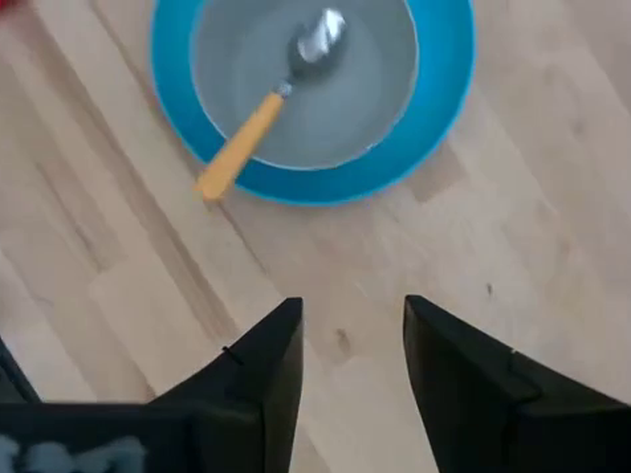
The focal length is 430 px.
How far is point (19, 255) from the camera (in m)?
0.369
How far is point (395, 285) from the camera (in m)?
0.365
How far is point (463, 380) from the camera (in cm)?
7.2
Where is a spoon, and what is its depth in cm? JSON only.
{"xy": [316, 41], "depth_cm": 34.9}
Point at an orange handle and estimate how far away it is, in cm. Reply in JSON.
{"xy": [216, 179], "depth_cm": 28.0}
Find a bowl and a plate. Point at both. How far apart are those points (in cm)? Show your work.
Bowl: at (345, 105), depth ≈ 34.9 cm
Plate: at (333, 186), depth ≈ 33.9 cm
Difference in the image plane ≈ 6.8 cm
Depth difference = 34.9 − 33.9 = 1.0 cm
Straight-line distance = √(difference in the image plane² + depth difference²) = √(6.8² + 1.0²) = 6.9 cm
